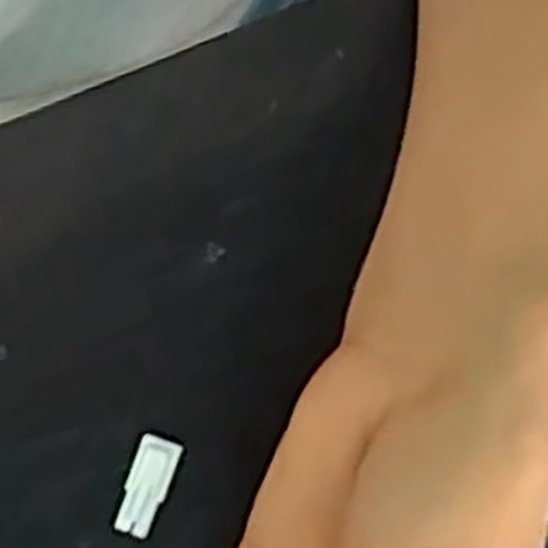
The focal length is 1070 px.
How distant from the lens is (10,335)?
292 mm

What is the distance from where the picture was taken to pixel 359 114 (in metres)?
0.32

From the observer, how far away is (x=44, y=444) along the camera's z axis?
0.28m

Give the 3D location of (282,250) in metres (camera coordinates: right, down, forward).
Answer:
(0.002, -0.007, 0.303)

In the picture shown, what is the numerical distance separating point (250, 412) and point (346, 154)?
0.267ft

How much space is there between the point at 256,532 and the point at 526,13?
0.15 meters

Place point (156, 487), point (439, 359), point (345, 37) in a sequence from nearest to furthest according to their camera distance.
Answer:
point (439, 359), point (156, 487), point (345, 37)

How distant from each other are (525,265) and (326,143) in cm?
9.7

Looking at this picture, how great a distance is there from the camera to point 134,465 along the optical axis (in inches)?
10.82

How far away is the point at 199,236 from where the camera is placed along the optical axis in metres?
0.31

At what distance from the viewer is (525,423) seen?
219 mm

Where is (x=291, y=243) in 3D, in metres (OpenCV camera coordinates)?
(0.005, -0.009, 0.303)

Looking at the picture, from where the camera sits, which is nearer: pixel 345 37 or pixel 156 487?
pixel 156 487

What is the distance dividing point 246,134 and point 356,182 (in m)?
0.04

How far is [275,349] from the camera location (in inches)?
11.47

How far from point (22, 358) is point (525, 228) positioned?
0.452 ft

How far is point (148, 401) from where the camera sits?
0.29 m

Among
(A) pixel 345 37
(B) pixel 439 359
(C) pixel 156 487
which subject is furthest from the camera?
(A) pixel 345 37

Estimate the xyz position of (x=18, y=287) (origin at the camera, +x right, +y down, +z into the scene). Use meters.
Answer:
(-0.072, 0.004, 0.299)

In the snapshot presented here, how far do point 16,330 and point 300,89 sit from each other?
110 mm

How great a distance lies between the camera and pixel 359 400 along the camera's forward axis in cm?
23.4
